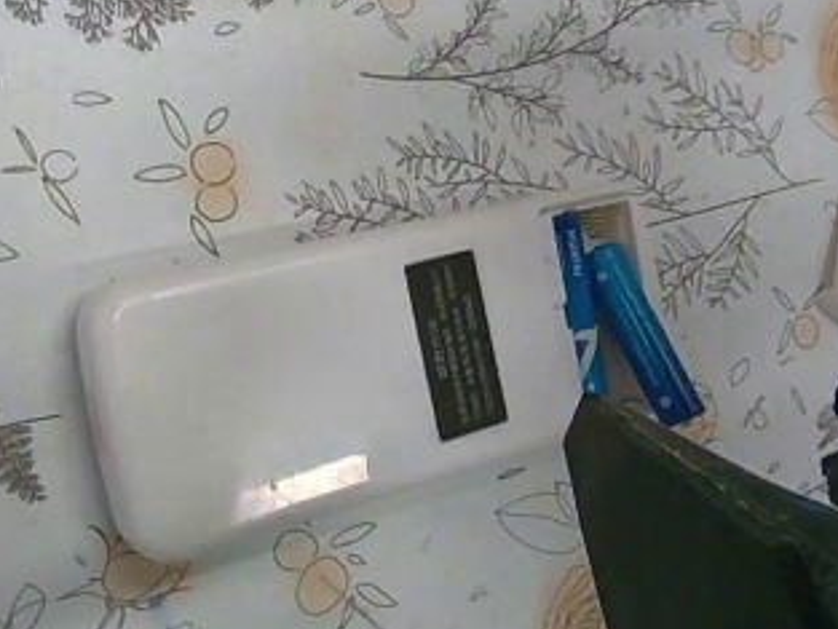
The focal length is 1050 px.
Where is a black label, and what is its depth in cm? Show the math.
Location: (451, 325)
Opposite edges: (437, 259), (474, 429)
Span in the image = √((474 - 437)² + (429 - 259)²) = 174 px
True span ≈ 3.6 cm
Depth = focal length · true span / span in the image = 1050 · 3.6 / 174 = 21.7 cm
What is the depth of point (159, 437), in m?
0.191
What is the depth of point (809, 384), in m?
0.277
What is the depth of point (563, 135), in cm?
24.9
